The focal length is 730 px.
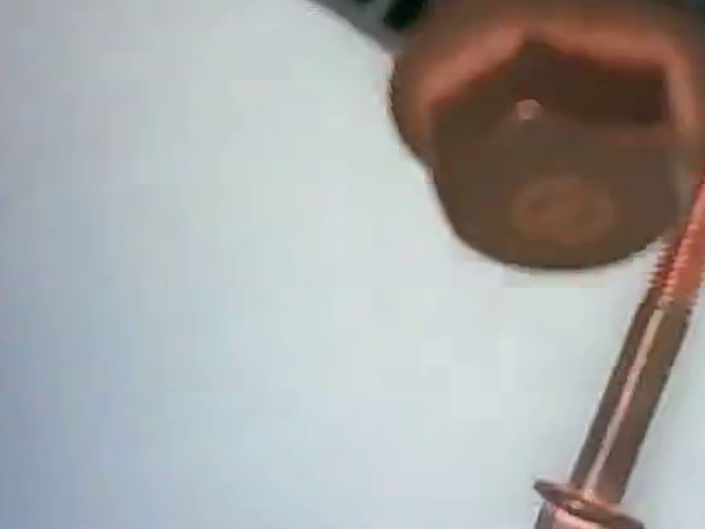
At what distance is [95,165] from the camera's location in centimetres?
29.3

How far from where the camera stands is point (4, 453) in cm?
29.8

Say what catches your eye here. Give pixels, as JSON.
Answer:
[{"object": "bolt", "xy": [560, 122]}]

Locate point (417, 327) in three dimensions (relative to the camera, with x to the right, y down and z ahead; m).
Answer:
(0.025, 0.024, 0.282)

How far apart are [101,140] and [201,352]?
92mm

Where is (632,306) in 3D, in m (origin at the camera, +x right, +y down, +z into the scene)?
(0.105, 0.016, 0.275)

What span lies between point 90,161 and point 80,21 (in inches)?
2.18

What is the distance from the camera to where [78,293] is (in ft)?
0.96

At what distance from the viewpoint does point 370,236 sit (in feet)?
0.93

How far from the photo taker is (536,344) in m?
0.28

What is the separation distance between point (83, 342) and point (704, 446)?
9.43 inches

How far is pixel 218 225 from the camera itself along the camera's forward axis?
0.29 m

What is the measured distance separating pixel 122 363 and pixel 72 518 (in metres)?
0.06

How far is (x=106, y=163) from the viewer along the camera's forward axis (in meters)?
0.29

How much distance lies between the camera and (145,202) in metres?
0.29
